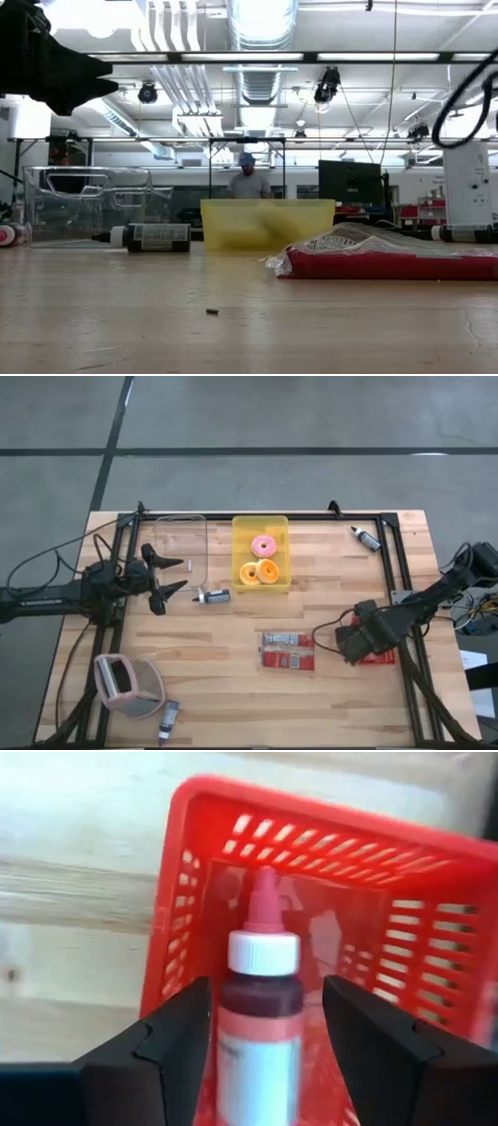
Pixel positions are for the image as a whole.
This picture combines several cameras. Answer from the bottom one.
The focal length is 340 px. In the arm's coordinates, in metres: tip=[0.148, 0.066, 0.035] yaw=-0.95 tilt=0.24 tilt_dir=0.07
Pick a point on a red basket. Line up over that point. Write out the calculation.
Red basket: pixel (225, 877)
Going straight down, the gripper lands at: (273, 990)
Offset right in the image: about -0.013 m
Offset up in the image: about 0.038 m
Image right, in the arm's axes = (cos(yaw), sin(yaw)) = (cos(-0.95), sin(-0.95)) = (0.582, -0.813)
Image up, in the arm's axes = (-sin(yaw), cos(yaw)) = (0.813, 0.582)
Move = offset right * image right + offset up * image up = -0.013 * (0.582, -0.813) + 0.038 * (0.813, 0.582) = (0.023, 0.033) m
Target = tip + move = (0.148, 0.066) + (0.023, 0.033) = (0.171, 0.099) m
Length of the move = sqrt(0.023^2 + 0.033^2) = 0.040 m
Already lined up (within 0.02 m)? 0.040 >= 0.02, so no
